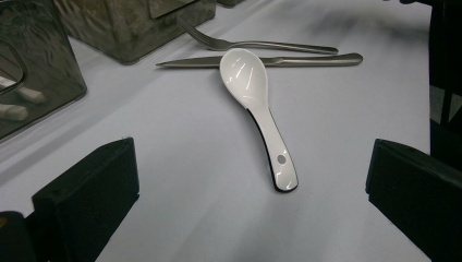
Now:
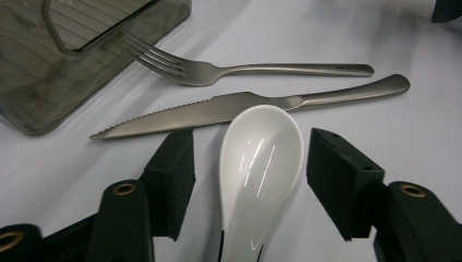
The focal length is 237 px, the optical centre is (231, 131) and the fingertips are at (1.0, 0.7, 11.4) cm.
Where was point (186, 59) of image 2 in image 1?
[211, 37]
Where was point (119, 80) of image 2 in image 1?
[170, 45]
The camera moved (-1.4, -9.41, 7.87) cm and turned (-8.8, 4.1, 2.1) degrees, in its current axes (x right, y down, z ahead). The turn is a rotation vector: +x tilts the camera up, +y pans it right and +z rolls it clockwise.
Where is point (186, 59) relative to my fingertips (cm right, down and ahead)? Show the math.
In image 1: (211, 37)
Lens distortion: small
Without the rotation = (211, 37) rotated by (8.8, -4.1, -2.1) degrees = (187, -8)
Shift in y = -8 − 59 = -67 px
Pixels from centre = -8 − 131 = -139 px
Depth = (focal length × move down − pixels from centre × move ahead) ÷ shift = (237 × (-9.41) − (-139) × 7.87) ÷ (-67) = (-2230.17 − (-1093.93)) ÷ (-67) = -1136.24 ÷ (-67) = 17.0 cm
Right of the camera = (x − centre x) × depth ÷ focal length = (186 − 231) × 17.0 ÷ 237 = -3.2 cm
Down from the camera = (y − centre y) × depth ÷ focal length = (59 − 131) × 17.0 ÷ 237 = -5.2 cm
Offset = (right, down, depth) − fingertips = (-3.2, -5.2, 17.0) − (1.0, 0.7, 11.4) = (-4.2, -5.9, 5.6) cm
Would closing now pinch that exact spot? no
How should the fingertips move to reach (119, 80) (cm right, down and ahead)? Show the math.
In image 1: (170, 45)
Lens distortion: small
Without the rotation = (170, 45) rotated by (8.8, -4.1, -2.1) degrees = (142, 1)
Shift in y = 1 − 80 = -79 px
Pixels from centre = 1 − 131 = -130 px
Depth = (focal length × move down − pixels from centre × move ahead) ÷ shift = (237 × (-9.41) − (-130) × 7.87) ÷ (-79) = (-2230.17 − (-1023.1)) ÷ (-79) = -1207.07 ÷ (-79) = 15.3 cm
Right of the camera = (x − centre x) × depth ÷ focal length = (119 − 231) × 15.3 ÷ 237 = -7.2 cm
Down from the camera = (y − centre y) × depth ÷ focal length = (80 − 131) × 15.3 ÷ 237 = -3.3 cm
Offset = (right, down, depth) − fingertips = (-7.2, -3.3, 15.3) − (1.0, 0.7, 11.4) = (-8.2, -4.0, 3.9) cm
Would closing now pinch that exact spot? no
